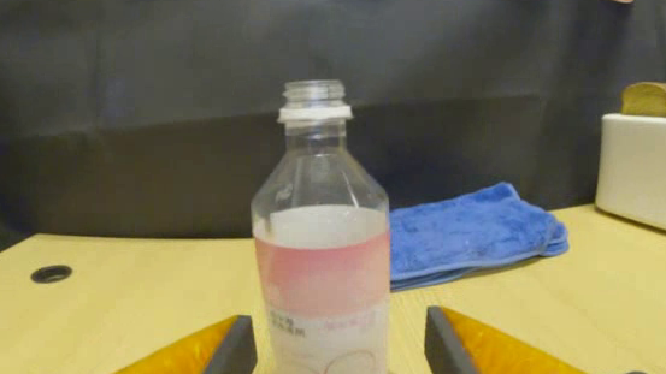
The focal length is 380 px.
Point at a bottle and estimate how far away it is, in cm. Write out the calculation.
Position in the image: (319, 203)
Opposite edges: (257, 257), (389, 248)
Span in the image = √((389 − 257)² + (257 − 248)²) = 132 px
Real span ≈ 5.8 cm
Depth = focal length × real span / span in the image = 380 × 5.8 / 132 = 16.7 cm
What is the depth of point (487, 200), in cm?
52.3
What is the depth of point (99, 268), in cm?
41.9
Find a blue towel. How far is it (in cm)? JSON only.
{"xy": [479, 231], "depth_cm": 42.5}
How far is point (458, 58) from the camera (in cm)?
50.6
